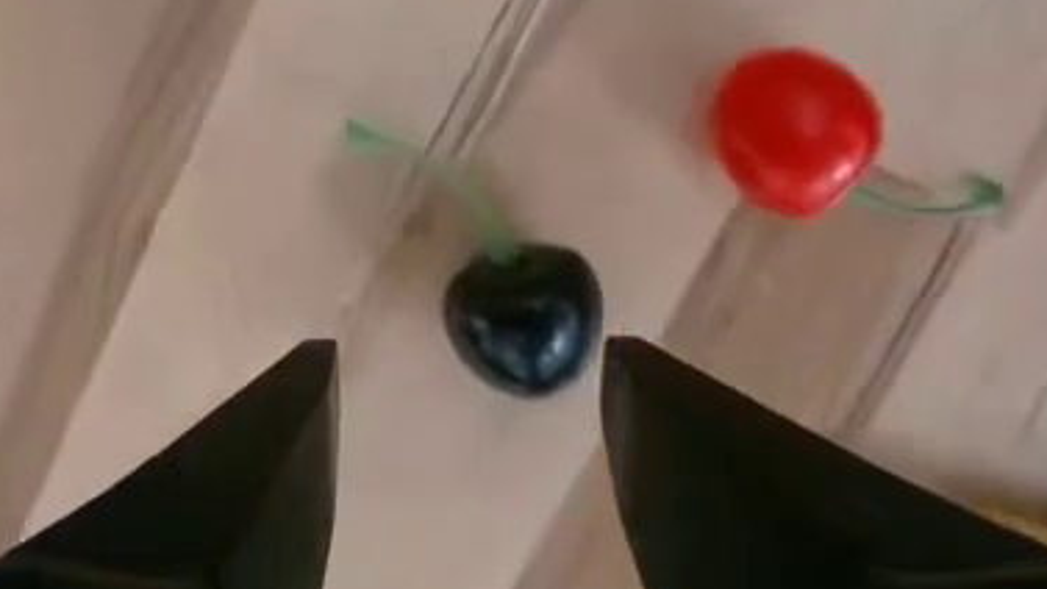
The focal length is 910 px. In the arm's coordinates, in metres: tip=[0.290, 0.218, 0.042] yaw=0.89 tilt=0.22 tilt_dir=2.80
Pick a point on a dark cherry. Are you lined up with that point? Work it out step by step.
Dark cherry: at (526, 320)
Going straight down, the gripper lands at: (481, 306)
Error right in the image ≈ 0.008 m
Error up in the image ≈ -0.002 m
Image right, in the arm's axes = (cos(yaw), sin(yaw)) = (cos(0.89), sin(0.89)) = (0.629, 0.777)
Image up, in the arm's axes = (-sin(yaw), cos(yaw)) = (-0.777, 0.629)
Move = error right × image right + error up × image up = 0.008 × (0.629, 0.777) + (-0.002) × (-0.777, 0.629) = (0.007, 0.005) m
Target = tip + move = (0.290, 0.218) + (0.007, 0.005) = (0.297, 0.223) m
Length of the move = √(0.007² + 0.005²) = 0.009 m
Lined up (within 0.02 m)? 0.009 < 0.02, so yes
